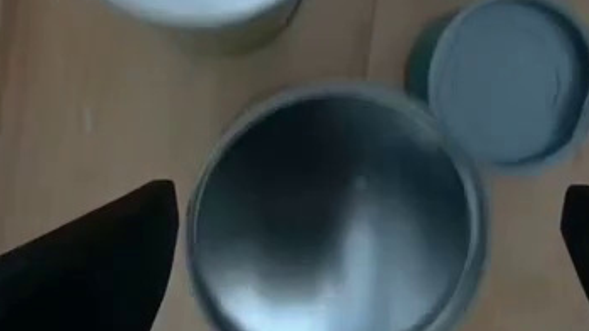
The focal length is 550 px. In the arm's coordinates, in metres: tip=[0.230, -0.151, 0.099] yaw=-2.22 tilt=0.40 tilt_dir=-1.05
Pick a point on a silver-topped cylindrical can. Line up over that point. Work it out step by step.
Silver-topped cylindrical can: at (338, 228)
Spot straight below the gripper: (369, 206)
Offset right in the picture: about -0.007 m
Offset up in the picture: about -0.005 m
Picture right, in the arm's axes = (cos(yaw), sin(yaw)) = (cos(-2.22), sin(-2.22)) = (-0.605, -0.797)
Picture up, in the arm's axes = (-sin(yaw), cos(yaw)) = (0.797, -0.605)
Move = offset right * picture right + offset up * picture up = -0.007 * (-0.605, -0.797) + (-0.005) * (0.797, -0.605) = (0.000, 0.009) m
New position = tip + move = (0.230, -0.151) + (0.000, 0.009) = (0.230, -0.142) m
Length of the move = sqrt(0.000^2 + 0.009^2) = 0.009 m
Lined up before the move (within 0.02 m)? 0.009 < 0.02, so yes
